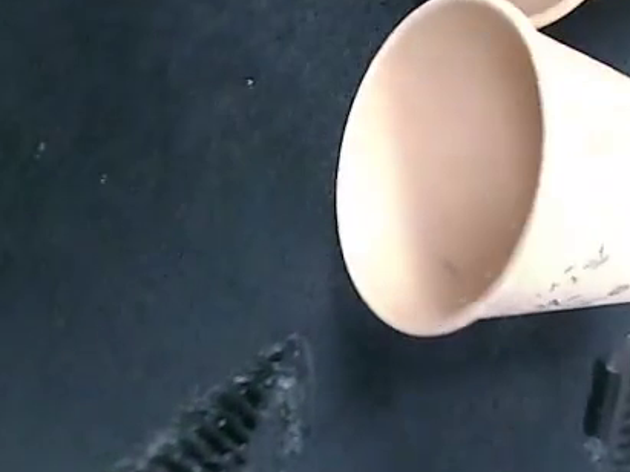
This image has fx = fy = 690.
**Question:** Report the depth value at the spot at (29, 88). I need it in inches.
**Answer:** about 6.4 inches

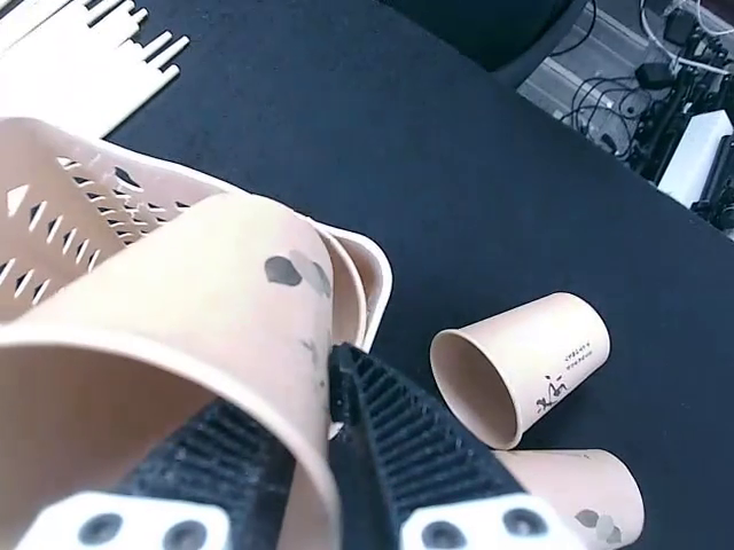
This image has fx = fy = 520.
**Question:** Report the depth value at the spot at (443, 187). I need it in inches.
**Answer:** about 14.4 inches

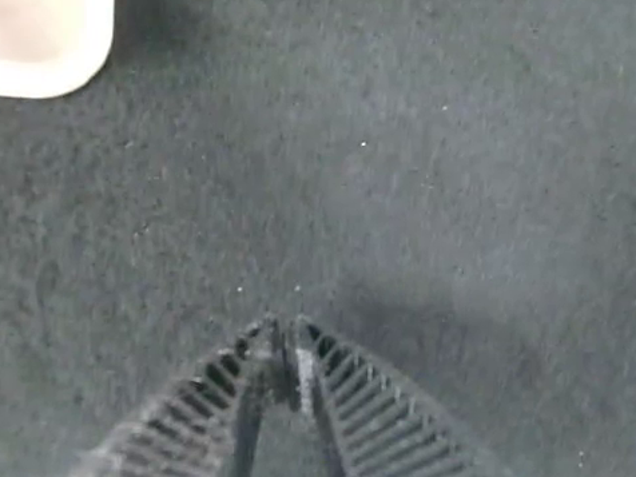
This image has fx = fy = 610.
**Question:** Report the depth value at the spot at (183, 20). I need it in inches.
**Answer:** about 6.5 inches

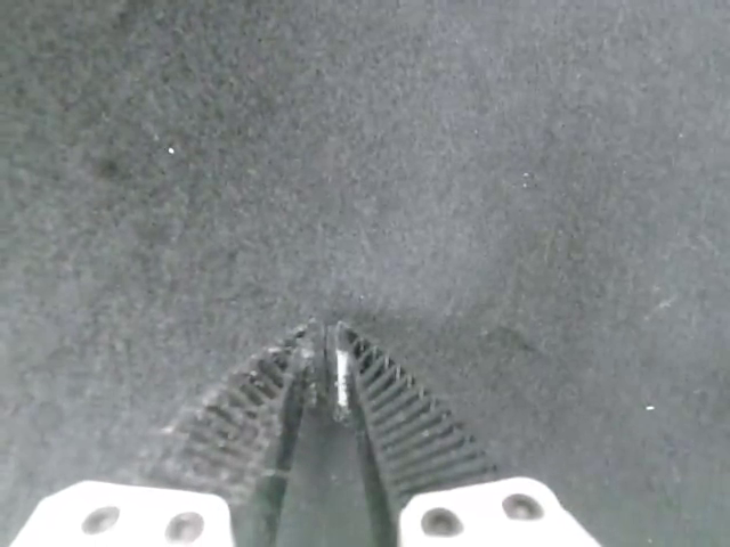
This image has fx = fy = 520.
**Question:** Report the depth value at the spot at (459, 382). I need it in inches.
**Answer:** about 5.8 inches

